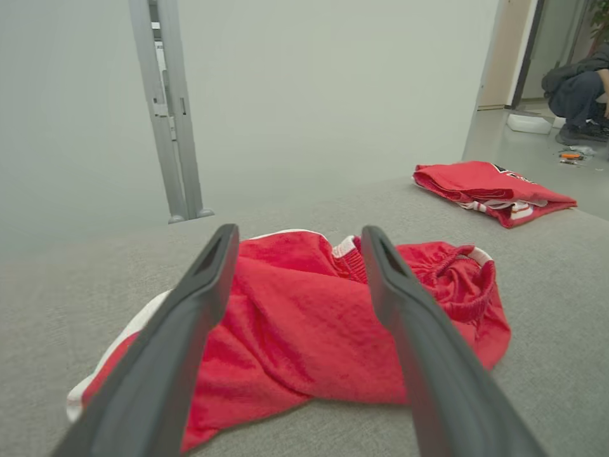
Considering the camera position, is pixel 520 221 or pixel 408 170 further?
pixel 408 170

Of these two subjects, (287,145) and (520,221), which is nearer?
(520,221)

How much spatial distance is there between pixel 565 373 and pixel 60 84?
794 mm

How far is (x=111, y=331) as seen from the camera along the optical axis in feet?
0.821

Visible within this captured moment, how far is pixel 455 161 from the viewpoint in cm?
115.4

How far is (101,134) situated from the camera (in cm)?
58.2

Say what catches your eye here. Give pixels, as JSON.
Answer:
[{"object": "person", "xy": [604, 72]}]

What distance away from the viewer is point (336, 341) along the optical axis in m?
0.206

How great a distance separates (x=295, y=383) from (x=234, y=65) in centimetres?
65.3

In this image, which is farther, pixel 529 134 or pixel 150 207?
pixel 529 134

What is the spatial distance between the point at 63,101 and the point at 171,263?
1.467 ft

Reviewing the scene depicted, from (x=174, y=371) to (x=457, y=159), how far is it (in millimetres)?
1271

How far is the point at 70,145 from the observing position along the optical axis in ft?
1.847

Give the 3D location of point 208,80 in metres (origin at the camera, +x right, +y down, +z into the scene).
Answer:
(-0.205, -0.317, 0.635)

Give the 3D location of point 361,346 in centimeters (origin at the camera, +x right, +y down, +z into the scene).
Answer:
(3.7, 7.6, 20.4)

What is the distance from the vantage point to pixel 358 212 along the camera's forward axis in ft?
1.494

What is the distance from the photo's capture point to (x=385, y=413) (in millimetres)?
209

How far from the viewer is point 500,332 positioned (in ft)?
0.856
